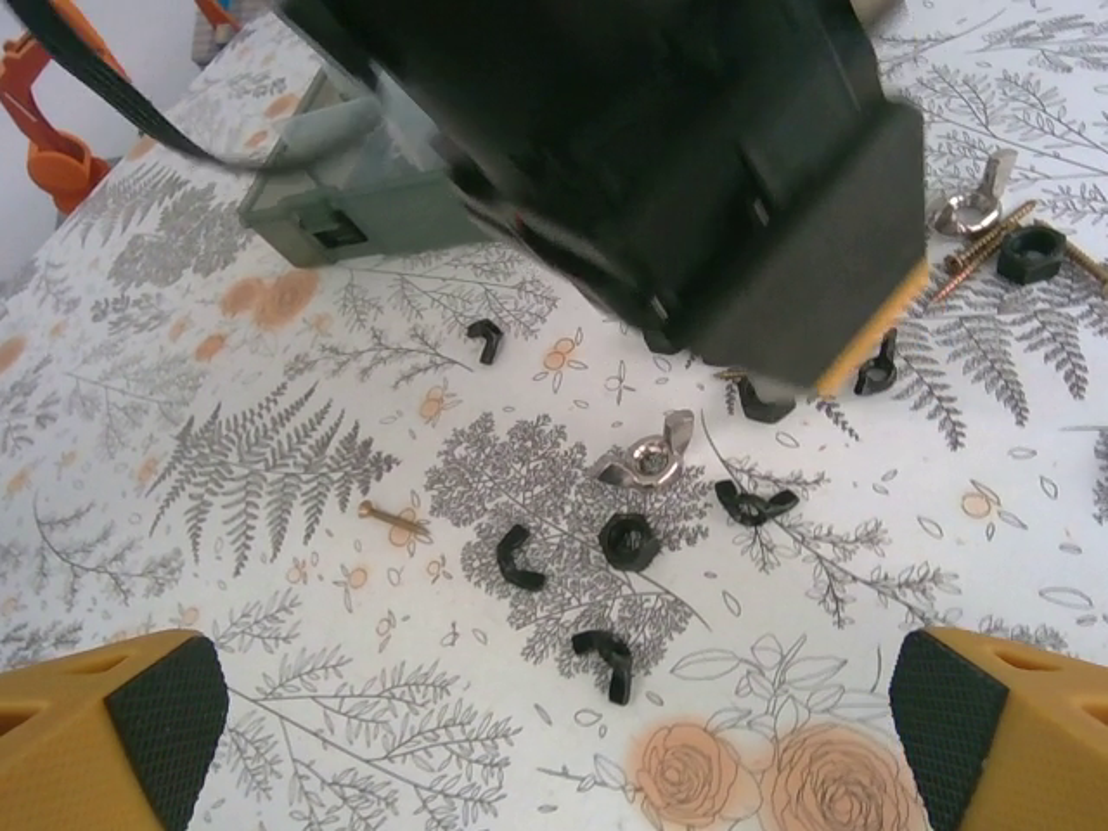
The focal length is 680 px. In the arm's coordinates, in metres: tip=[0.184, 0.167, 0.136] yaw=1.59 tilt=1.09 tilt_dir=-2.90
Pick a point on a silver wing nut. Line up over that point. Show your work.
Silver wing nut: pixel (644, 459)
Spot straight below the gripper: (734, 764)
Offset right in the image ≈ -0.018 m
Offset up in the image ≈ 0.101 m
Image right, in the arm's axes = (cos(yaw), sin(yaw)) = (cos(1.59), sin(1.59)) = (-0.019, 1.000)
Image up, in the arm's axes = (-sin(yaw), cos(yaw)) = (-1.000, -0.019)
Move = offset right * image right + offset up * image up = -0.018 * (-0.019, 1.000) + 0.101 * (-1.000, -0.019) = (-0.101, -0.020) m
Target = tip + move = (0.184, 0.167) + (-0.101, -0.020) = (0.083, 0.147) m
Distance to move = sqrt((-0.101)^2 + (-0.020)^2) = 0.103 m
Already lined up (within 0.02 m)? 0.103 >= 0.02, so no
